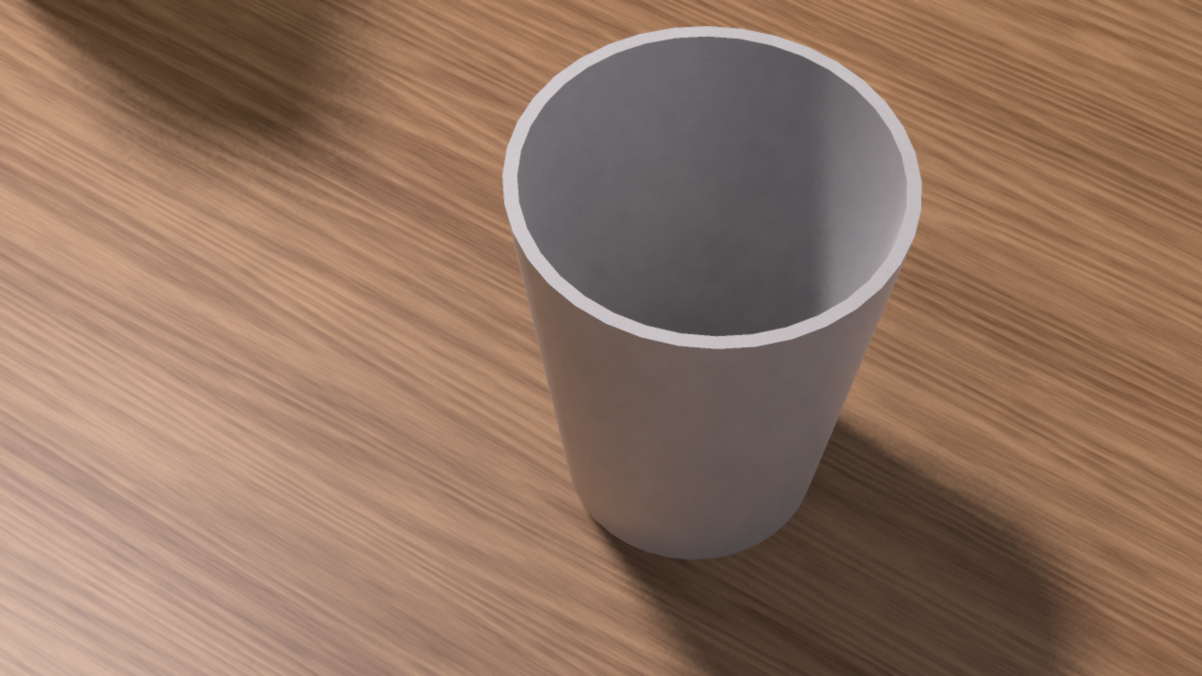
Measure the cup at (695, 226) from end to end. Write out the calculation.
Real span ≈ 12.0 cm
Opposite edges: (580, 500), (776, 35)
Span in pixels = √((776 - 580)² + (500 - 35)²) = 505 px
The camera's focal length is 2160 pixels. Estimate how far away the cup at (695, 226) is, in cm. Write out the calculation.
Distance from the camera = focal length · real span / span in pixels = 2160 · 12.0 / 505 = 51.3 cm
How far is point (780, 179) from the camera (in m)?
0.489
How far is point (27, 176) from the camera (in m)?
0.575
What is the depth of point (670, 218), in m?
0.504
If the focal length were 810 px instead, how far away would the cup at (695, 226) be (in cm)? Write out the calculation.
Distance from the camera = focal length · real span / span in pixels = 810 · 12.0 / 505 = 19.2 cm
